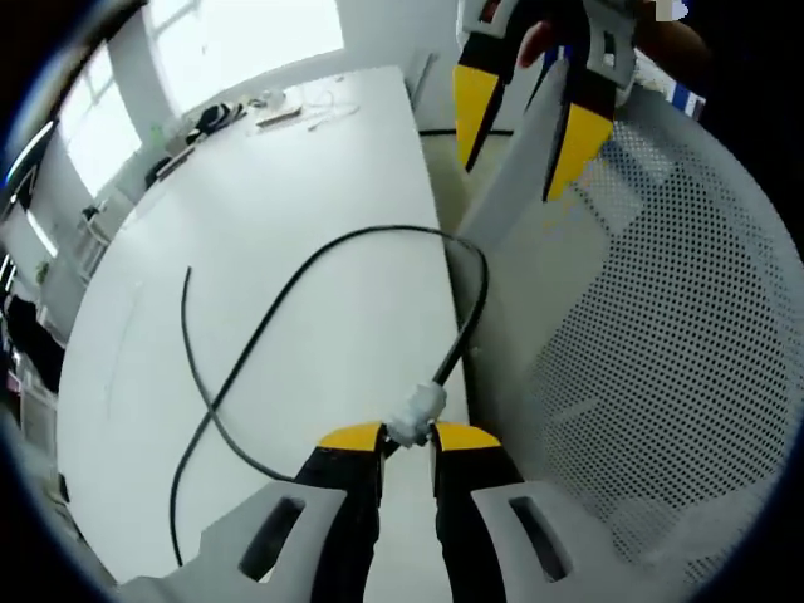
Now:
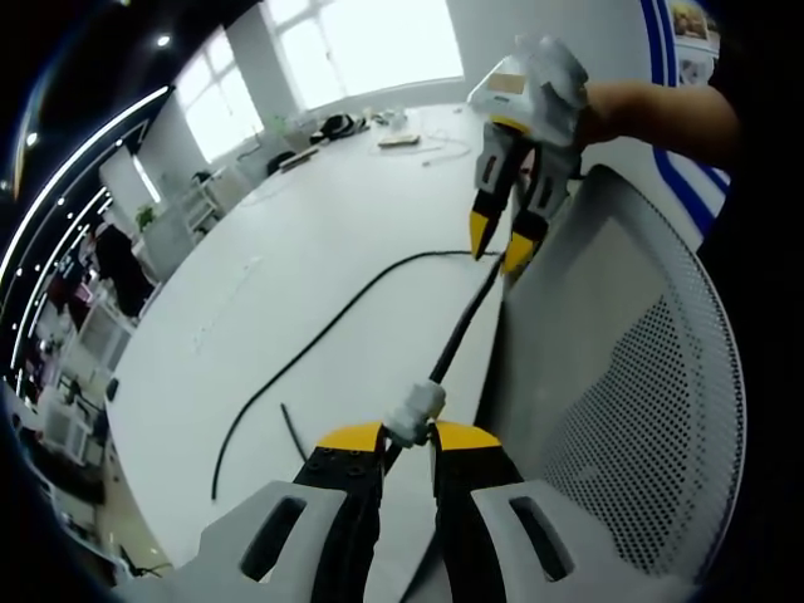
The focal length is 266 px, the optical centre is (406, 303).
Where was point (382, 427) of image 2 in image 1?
on the gripper
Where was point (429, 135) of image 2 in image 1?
[311, 103]
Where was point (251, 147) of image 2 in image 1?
[132, 167]
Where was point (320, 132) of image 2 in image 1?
[196, 129]
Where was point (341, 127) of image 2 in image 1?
[217, 118]
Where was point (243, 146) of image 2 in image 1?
[124, 168]
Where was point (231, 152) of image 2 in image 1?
[114, 178]
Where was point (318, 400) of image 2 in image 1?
[254, 446]
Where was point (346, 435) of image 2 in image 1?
on the gripper
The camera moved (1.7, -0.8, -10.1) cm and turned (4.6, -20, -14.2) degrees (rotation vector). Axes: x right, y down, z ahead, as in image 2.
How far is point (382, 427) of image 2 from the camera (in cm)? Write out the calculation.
In image 1: it moves with the camera, so can't triangulate
Depth by eye ~ 10.9 cm
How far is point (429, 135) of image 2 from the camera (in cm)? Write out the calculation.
In image 1: (311, 103)
Lens distortion: too large to triangulate
Depth by eye ~ 94.5 cm
